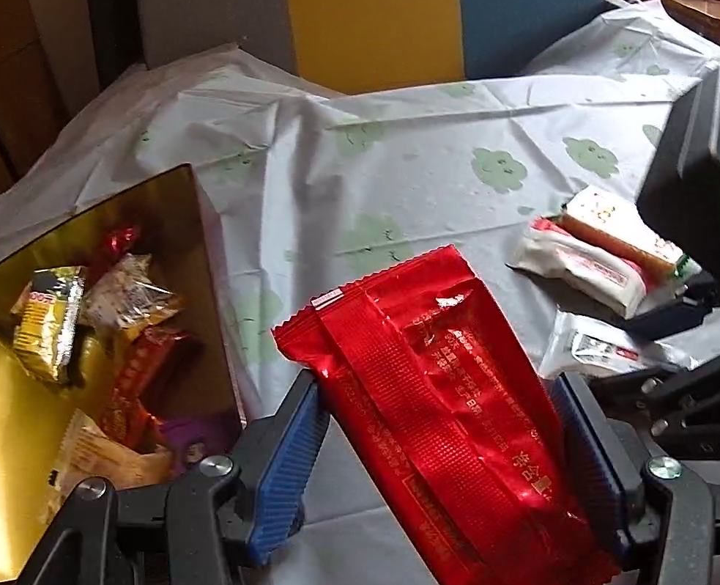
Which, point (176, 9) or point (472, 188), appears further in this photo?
point (176, 9)

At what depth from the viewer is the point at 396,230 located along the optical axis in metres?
0.307

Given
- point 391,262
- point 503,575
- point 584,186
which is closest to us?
point 503,575

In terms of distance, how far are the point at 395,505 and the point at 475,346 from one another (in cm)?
4.6

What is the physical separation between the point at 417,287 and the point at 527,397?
0.044 m

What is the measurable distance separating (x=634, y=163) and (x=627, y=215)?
0.111 meters

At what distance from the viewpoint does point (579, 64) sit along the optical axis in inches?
29.94

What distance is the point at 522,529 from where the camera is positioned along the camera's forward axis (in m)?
0.086

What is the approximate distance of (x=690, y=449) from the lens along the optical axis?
0.386ft

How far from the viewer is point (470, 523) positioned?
0.089 m

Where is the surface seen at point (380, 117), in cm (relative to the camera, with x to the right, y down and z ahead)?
(1.7, -17.1, 41.9)

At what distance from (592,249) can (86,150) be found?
628mm

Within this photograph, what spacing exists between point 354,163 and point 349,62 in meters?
0.665

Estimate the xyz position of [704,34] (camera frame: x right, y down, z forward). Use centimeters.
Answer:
(76.1, -58.4, 66.9)

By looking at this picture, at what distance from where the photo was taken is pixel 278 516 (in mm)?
81

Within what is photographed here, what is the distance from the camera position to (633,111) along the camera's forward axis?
1.279 feet

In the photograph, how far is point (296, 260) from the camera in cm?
30.9

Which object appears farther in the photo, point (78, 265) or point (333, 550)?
point (78, 265)

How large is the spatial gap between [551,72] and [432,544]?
3.074 feet

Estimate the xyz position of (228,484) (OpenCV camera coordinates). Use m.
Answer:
(-0.026, 0.036, 0.077)

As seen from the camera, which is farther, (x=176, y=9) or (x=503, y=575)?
(x=176, y=9)

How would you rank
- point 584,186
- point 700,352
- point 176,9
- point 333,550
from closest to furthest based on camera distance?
point 333,550 < point 700,352 < point 584,186 < point 176,9

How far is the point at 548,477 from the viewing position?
0.093m
